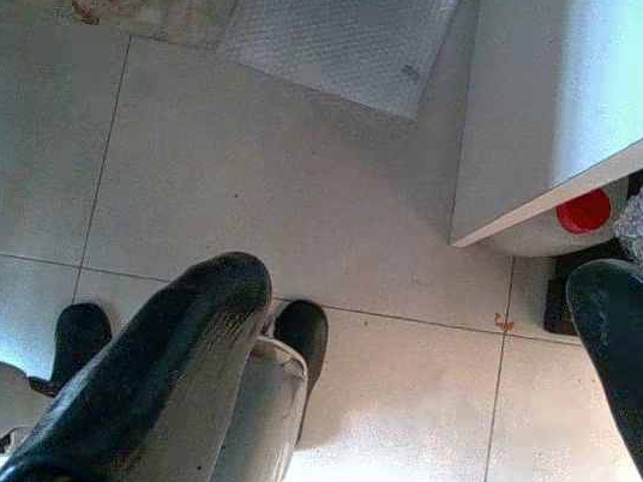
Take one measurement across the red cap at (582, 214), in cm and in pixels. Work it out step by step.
True span ≈ 5.2 cm
Endpoints: (560, 224), (610, 203)
Apparent span = √((610 − 560)² + (224 − 203)²) = 54 px
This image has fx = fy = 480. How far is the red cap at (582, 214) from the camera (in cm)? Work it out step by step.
Depth = focal length × true span / apparent span = 480 × 5.2 / 54 = 46.2 cm
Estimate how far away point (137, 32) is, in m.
0.665
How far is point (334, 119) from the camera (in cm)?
66.6
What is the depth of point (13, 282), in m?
0.631
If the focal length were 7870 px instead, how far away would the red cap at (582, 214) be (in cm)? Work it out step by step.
Depth = focal length × true span / apparent span = 7870 × 5.2 / 54 = 757.9 cm
